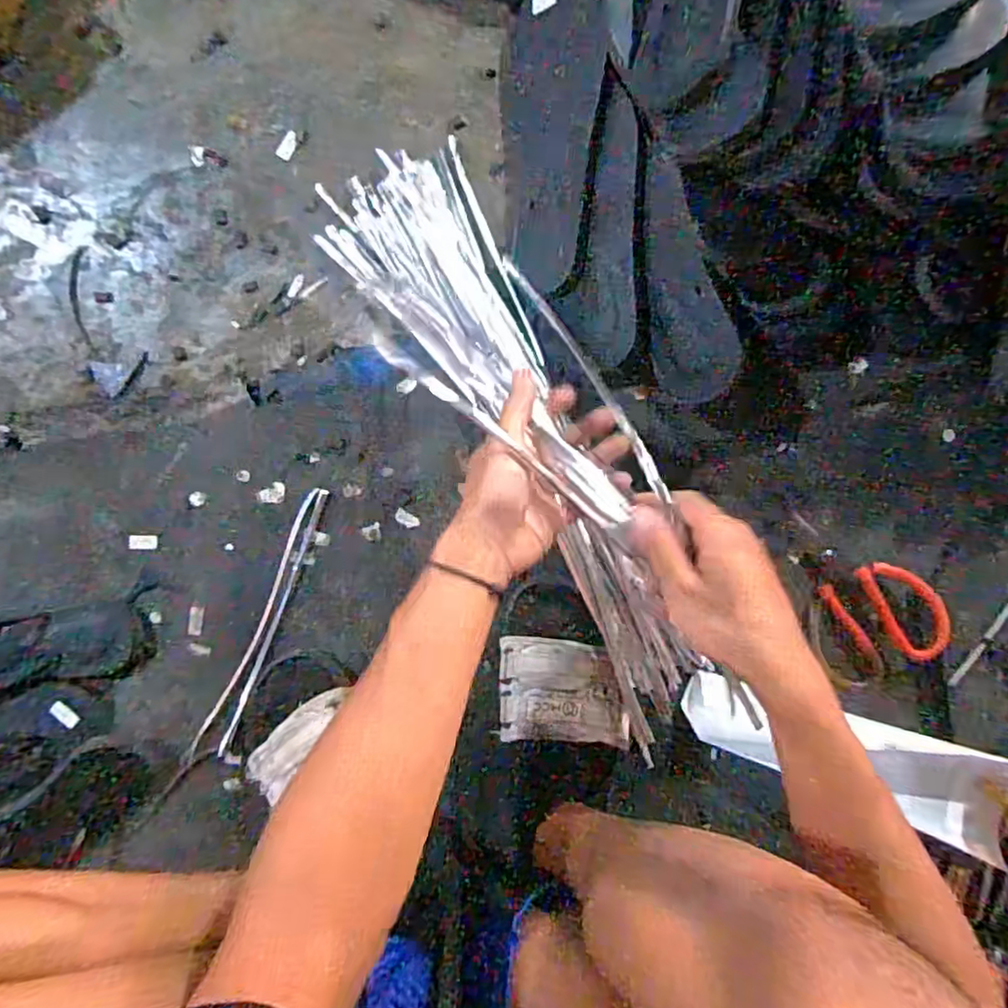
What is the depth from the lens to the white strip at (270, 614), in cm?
56.2
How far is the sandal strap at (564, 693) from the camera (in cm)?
52.3
